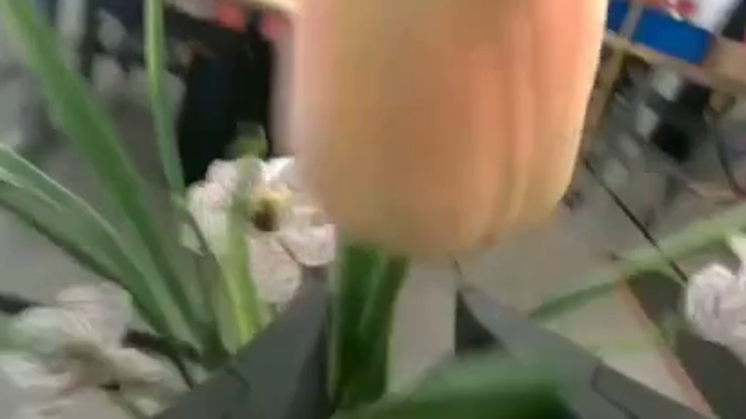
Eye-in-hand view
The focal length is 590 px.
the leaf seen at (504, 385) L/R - Right.
